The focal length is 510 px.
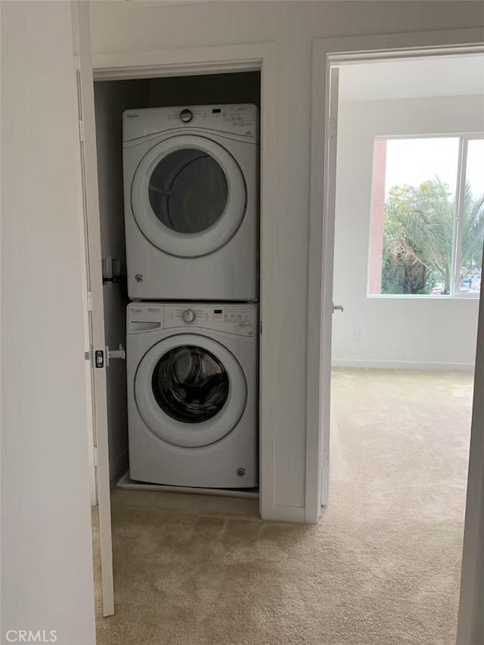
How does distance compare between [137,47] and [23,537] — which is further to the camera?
[137,47]

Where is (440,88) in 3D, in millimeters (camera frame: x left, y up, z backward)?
(-1755, 2073, -4539)

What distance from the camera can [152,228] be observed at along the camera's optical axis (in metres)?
2.54

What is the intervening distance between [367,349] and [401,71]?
8.51 ft

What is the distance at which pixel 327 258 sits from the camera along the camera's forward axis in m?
2.37

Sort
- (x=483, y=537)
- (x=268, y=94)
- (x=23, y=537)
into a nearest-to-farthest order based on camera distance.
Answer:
(x=23, y=537) → (x=483, y=537) → (x=268, y=94)

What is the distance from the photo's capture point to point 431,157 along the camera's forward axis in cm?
507

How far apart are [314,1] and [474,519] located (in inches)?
76.3

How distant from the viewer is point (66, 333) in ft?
3.76

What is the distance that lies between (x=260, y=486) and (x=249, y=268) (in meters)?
1.04

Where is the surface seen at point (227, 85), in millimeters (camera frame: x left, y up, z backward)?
(92, 1479, -3207)

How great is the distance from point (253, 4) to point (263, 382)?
1575 mm

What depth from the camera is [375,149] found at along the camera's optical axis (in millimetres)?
5125

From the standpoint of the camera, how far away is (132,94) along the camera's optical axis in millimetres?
3010

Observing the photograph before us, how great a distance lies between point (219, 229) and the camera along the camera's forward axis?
8.11 ft

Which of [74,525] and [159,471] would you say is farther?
[159,471]

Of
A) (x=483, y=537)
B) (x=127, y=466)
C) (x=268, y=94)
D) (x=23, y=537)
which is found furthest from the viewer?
(x=127, y=466)

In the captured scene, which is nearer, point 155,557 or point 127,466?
point 155,557

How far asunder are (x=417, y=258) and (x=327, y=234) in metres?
3.25

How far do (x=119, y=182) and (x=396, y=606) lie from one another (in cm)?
239

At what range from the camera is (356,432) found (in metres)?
3.56

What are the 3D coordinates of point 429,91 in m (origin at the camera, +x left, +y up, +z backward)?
(-1.72, 2.11, -4.69)

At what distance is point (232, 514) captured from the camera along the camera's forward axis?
2.46 meters
